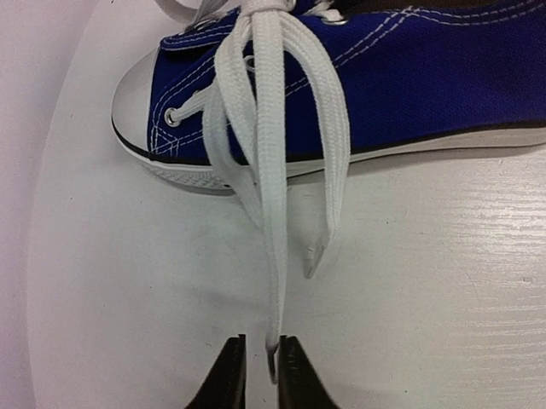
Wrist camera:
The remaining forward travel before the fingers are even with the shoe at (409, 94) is 2.5 centimeters.
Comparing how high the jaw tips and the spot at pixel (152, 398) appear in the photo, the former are higher.
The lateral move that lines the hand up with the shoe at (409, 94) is 4.5 centimeters to the right.
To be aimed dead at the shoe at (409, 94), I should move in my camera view up.
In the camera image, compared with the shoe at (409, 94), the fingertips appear lower.
